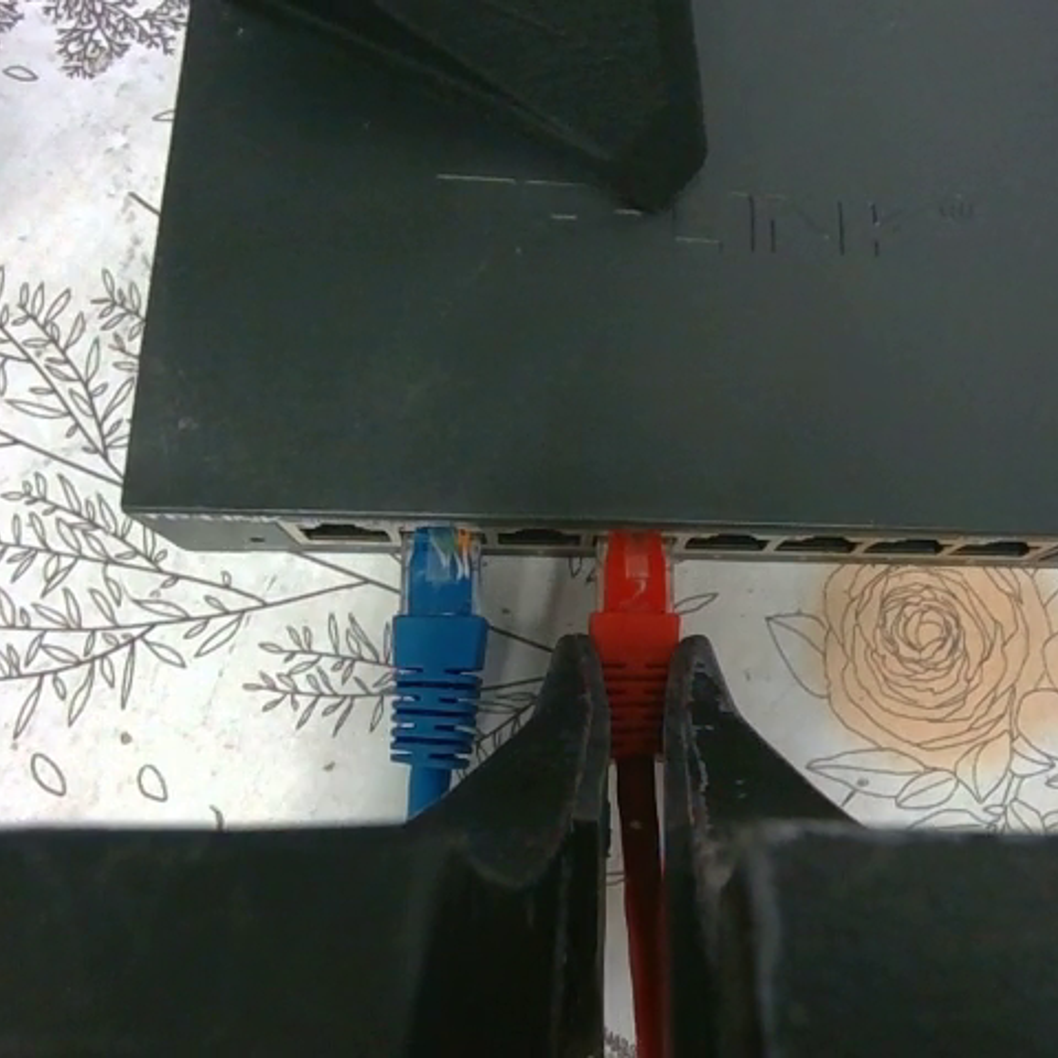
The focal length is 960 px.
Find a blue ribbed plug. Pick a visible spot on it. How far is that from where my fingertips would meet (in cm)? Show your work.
Where the fingertips would meet: pixel (638, 657), depth ≈ 14.9 cm
Blue ribbed plug: pixel (437, 627), depth ≈ 13.5 cm
Forward = object depth - fingertip depth = 13.5 - 14.9 = -1.4 cm
Right of the fingertips ≈ -2.8 cm
Down from the fingertips ≈ -0.6 cm
Straight-line distance = √(forward² + right² + down²) = √((-1.4)² + (-2.8)² + (-0.6)²) = 3.2 cm
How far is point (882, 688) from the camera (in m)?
0.159
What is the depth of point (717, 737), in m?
0.100
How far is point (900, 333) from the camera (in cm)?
14.6
